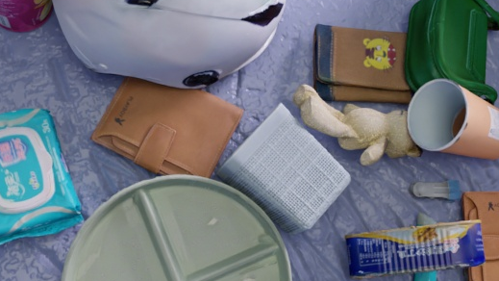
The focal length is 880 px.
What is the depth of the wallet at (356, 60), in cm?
101.7
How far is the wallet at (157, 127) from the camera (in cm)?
94.6
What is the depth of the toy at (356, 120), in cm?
96.0
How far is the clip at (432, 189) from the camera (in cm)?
100.8
